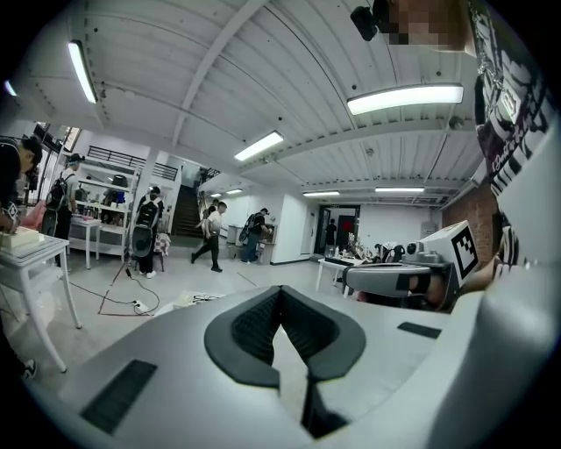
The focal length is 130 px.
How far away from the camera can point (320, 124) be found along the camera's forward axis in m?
1.74

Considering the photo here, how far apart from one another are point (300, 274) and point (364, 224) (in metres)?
2.91

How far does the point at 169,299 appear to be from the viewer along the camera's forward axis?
4.282ft

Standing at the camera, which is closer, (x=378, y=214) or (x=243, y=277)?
(x=243, y=277)

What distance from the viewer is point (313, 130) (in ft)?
6.26

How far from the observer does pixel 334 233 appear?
15.776ft

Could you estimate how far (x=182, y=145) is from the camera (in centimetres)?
264.7

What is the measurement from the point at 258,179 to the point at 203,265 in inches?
127.58

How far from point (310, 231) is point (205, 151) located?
4613 millimetres

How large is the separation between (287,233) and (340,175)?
7.928 ft

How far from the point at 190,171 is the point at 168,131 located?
3764mm

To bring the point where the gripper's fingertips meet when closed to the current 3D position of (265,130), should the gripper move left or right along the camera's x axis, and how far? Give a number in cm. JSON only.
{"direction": "left", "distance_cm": 23.5}

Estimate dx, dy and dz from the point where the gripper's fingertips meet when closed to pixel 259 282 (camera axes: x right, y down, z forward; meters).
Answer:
(-0.398, 1.199, 2.474)

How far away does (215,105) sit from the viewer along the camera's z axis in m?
1.53

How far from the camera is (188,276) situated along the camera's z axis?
6.909 ft

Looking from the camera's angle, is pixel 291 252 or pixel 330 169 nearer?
pixel 330 169

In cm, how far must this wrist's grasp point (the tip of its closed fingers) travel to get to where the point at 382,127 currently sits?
237.8

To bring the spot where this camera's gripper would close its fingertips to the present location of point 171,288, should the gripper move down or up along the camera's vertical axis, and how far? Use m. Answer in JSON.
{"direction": "down", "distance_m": 0.945}

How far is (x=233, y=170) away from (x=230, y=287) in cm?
319.0

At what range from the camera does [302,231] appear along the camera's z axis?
4974 millimetres

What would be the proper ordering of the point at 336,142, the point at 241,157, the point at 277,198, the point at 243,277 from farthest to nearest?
the point at 277,198
the point at 243,277
the point at 241,157
the point at 336,142

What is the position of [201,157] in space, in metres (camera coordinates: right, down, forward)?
(-2.046, -1.740, 3.041)

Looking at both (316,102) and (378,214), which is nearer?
(316,102)

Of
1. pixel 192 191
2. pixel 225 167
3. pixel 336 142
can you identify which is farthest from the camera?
pixel 192 191

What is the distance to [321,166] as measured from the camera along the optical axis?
3.06 metres

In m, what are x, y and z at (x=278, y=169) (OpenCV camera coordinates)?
(0.012, -1.513, 3.636)

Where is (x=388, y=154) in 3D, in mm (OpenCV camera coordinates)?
(2133, -1305, 1941)
